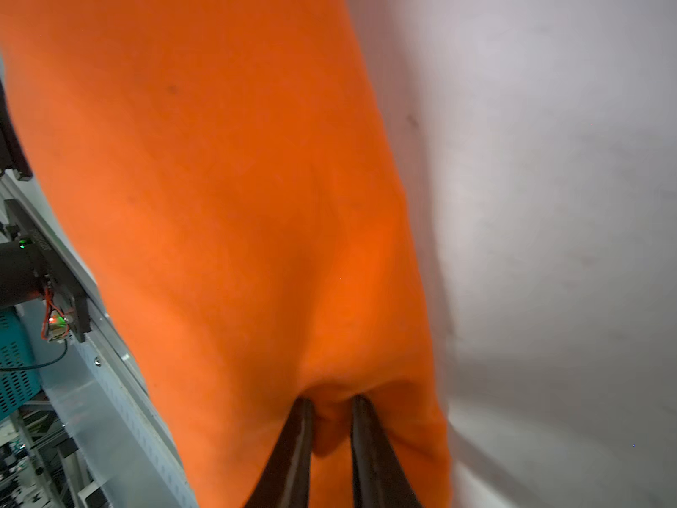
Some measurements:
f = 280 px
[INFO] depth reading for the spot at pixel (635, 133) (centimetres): 5.1
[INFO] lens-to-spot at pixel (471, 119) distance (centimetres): 6.0
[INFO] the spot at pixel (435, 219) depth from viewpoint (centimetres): 7.3
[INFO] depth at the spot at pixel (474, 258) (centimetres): 7.2
